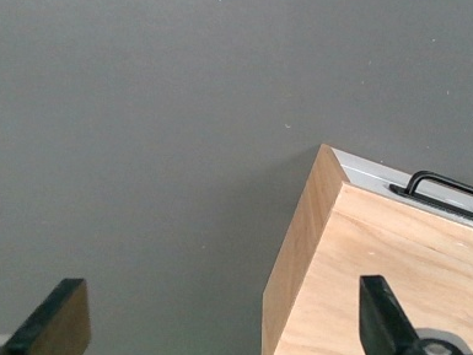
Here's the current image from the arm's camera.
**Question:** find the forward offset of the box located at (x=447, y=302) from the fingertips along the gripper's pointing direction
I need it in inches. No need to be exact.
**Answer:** About 13 inches, forward only.

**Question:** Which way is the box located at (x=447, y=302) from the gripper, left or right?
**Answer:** Going by the photo, right.

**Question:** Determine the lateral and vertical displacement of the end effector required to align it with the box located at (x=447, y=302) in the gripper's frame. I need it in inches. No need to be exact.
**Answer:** Move 9 inches right and 6 inches down.

